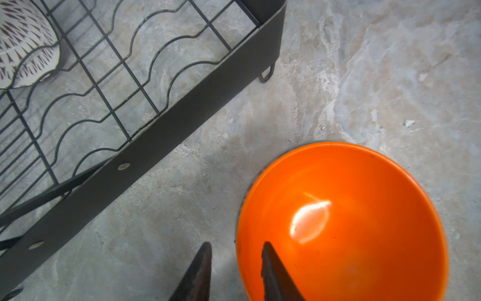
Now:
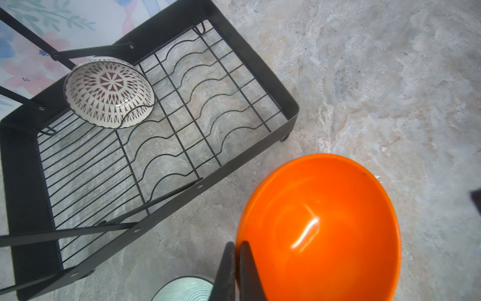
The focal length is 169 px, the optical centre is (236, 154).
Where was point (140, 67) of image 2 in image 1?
out of view
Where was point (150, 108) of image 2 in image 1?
[57, 50]
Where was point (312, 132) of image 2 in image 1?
[309, 63]
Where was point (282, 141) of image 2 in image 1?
[264, 81]
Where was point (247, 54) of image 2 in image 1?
out of view
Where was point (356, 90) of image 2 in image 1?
out of view
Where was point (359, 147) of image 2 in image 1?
[383, 78]
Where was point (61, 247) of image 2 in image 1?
out of view
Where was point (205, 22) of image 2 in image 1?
out of view
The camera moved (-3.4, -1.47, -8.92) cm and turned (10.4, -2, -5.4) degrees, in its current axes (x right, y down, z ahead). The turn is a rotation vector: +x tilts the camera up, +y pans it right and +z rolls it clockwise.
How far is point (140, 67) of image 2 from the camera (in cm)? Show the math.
Match in image 1: out of view, so can't triangulate
Estimated depth ≈ 32.8 cm
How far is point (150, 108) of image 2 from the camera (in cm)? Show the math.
Match in image 1: (57, 50)
Lens distortion: small, but non-square pixels can throw off triangulation
Estimated depth ≈ 30.6 cm
